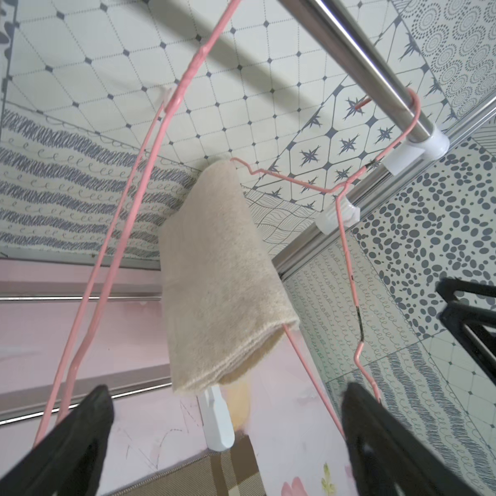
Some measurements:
Query: Which way must you shift to be aligned with the scarf: left or right?
Result: left
Query: From the camera, how far is the scarf (m)?
Result: 0.373 m
